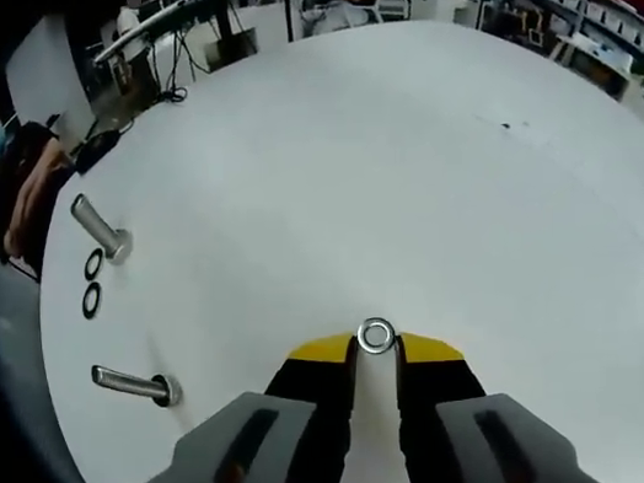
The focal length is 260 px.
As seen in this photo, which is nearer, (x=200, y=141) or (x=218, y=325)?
(x=218, y=325)

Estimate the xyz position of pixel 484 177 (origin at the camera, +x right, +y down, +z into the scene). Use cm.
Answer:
(12.8, -5.0, 17.4)

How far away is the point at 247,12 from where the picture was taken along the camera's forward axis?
1328 millimetres

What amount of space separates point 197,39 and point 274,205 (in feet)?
6.531

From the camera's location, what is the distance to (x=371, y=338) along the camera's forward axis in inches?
4.88

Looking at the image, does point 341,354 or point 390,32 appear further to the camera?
point 390,32

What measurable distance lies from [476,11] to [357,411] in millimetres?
4338

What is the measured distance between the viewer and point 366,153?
204mm

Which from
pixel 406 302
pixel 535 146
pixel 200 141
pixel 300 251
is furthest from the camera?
pixel 200 141

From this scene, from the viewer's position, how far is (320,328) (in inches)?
5.27

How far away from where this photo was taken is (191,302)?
0.152 meters

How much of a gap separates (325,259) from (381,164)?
0.303ft

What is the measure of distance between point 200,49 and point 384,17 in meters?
2.321

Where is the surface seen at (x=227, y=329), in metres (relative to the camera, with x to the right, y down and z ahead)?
(-0.056, 0.052, 0.140)

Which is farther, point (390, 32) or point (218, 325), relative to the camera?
point (390, 32)

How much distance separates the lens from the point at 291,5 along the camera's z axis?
1.319 metres

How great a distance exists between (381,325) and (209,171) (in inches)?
7.72

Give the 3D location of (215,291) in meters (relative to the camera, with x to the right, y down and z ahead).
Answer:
(-0.068, 0.032, 0.154)

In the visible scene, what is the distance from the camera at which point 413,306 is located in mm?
132

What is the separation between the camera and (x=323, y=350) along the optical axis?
0.093m

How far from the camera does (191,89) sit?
379mm

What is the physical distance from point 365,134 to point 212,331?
19.9cm

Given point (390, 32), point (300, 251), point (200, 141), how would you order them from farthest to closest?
point (390, 32)
point (200, 141)
point (300, 251)
